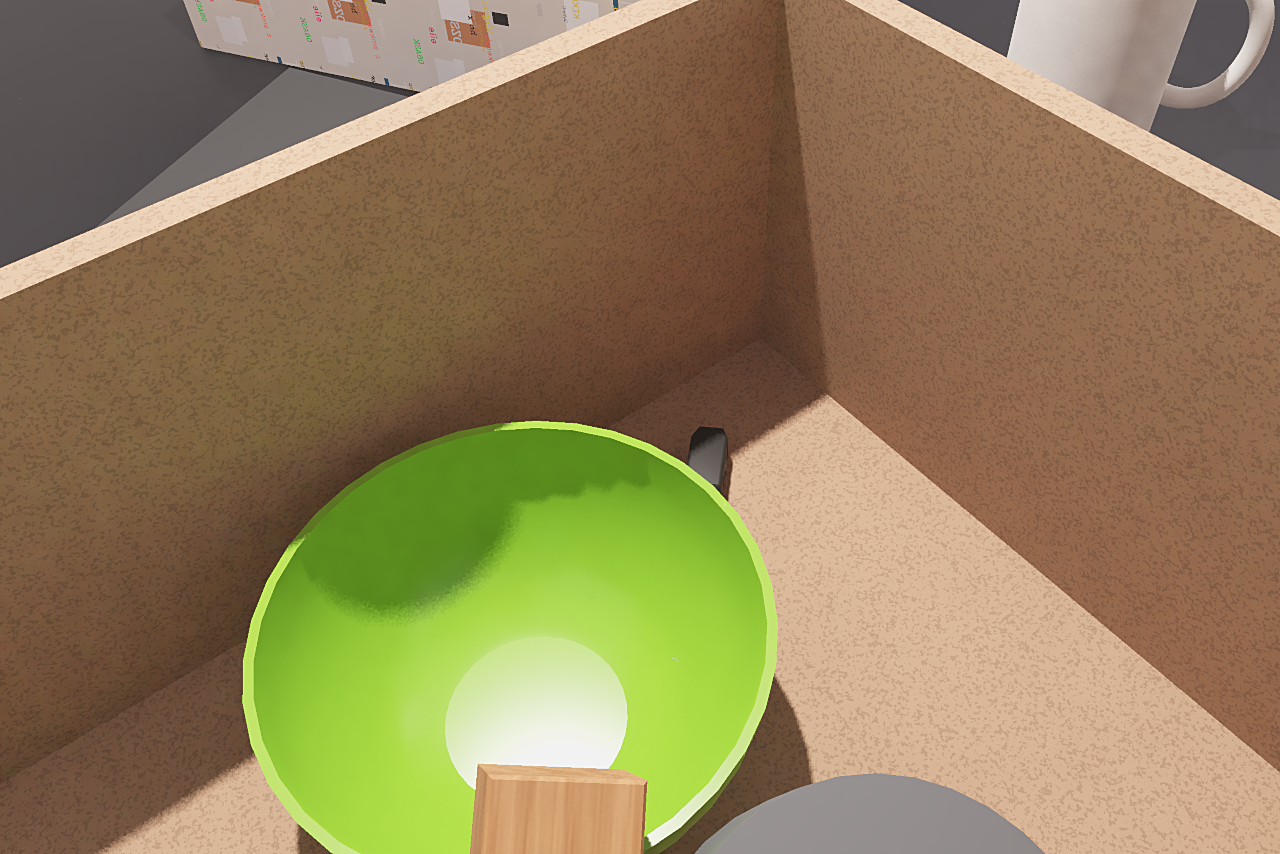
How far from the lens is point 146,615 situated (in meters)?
0.35

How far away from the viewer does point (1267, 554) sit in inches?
11.86

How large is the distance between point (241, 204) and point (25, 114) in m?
0.44

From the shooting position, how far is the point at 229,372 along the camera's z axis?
312 mm

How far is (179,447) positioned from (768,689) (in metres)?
0.18

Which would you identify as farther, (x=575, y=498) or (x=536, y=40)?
(x=536, y=40)

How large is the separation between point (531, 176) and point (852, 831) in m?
0.21

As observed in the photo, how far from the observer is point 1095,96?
0.51m

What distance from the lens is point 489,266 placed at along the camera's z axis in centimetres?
34.9

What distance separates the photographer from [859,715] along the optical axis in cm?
35.8

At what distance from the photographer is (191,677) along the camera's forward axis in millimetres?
378

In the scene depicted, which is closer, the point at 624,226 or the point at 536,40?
the point at 624,226

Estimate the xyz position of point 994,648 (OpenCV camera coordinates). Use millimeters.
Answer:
(121, 76, 372)

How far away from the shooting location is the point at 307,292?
0.31 meters

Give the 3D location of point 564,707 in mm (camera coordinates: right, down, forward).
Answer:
(-25, 93, 360)

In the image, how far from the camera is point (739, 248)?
1.394ft

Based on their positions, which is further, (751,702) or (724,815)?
(724,815)

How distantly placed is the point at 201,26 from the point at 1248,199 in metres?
0.59

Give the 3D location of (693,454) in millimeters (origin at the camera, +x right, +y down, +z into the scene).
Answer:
(20, 10, 416)

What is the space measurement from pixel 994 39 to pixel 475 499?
1.441 feet

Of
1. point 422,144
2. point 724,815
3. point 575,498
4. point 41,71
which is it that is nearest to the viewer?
point 422,144

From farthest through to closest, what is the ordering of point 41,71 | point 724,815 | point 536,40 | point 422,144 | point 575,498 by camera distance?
point 41,71
point 536,40
point 575,498
point 724,815
point 422,144

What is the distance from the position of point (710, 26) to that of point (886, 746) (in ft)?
0.78
